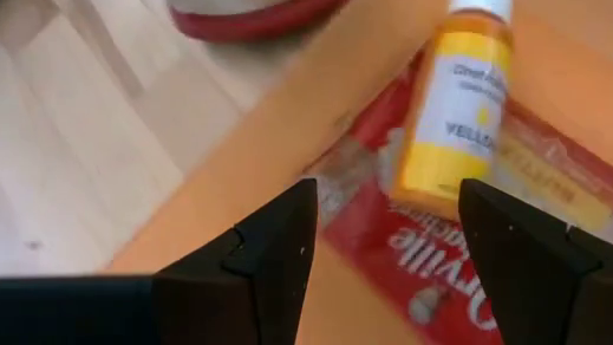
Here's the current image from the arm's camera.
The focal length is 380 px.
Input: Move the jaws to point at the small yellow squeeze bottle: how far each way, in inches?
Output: right 1.1 in / up 0.7 in
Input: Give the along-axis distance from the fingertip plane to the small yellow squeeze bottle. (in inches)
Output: ~1.7 in
